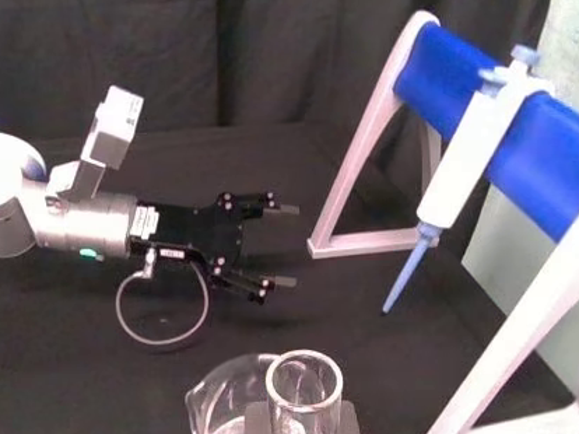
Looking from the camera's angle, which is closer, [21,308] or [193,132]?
[21,308]

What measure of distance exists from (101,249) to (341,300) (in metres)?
0.262

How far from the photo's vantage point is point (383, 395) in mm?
498

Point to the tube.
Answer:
(304,392)

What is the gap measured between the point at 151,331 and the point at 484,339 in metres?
0.339

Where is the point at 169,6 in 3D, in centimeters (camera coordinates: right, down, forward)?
(-16.7, -29.3, 77.3)

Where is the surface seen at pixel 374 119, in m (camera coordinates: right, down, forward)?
(0.085, -0.098, 0.572)

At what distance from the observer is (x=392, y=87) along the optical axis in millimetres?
555

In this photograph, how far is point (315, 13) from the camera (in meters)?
0.842

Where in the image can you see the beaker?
(216, 409)

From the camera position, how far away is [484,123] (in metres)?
0.396

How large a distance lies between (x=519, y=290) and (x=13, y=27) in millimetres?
913

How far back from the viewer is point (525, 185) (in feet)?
1.271

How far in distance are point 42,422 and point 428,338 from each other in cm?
37.2

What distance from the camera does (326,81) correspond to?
914 mm

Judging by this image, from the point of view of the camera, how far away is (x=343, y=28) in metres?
0.862

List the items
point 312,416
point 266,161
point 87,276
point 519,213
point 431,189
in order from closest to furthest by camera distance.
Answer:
point 312,416
point 431,189
point 87,276
point 266,161
point 519,213

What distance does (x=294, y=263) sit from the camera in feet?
2.092

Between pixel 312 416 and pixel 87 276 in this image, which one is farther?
pixel 87 276
